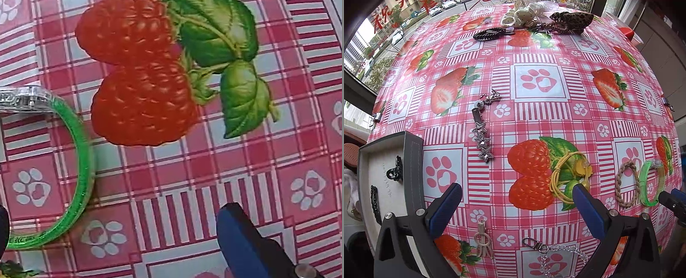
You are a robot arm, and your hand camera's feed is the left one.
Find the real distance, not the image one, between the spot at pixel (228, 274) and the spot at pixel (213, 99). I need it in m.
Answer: ~0.082 meters
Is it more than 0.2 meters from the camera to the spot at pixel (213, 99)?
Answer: no
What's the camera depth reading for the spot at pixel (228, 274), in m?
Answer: ~0.140 meters
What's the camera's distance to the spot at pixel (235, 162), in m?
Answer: ~0.142 meters
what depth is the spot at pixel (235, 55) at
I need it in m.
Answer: ~0.144 meters
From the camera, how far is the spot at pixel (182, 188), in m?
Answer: ~0.141 meters
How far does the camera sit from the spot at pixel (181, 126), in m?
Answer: ~0.142 meters
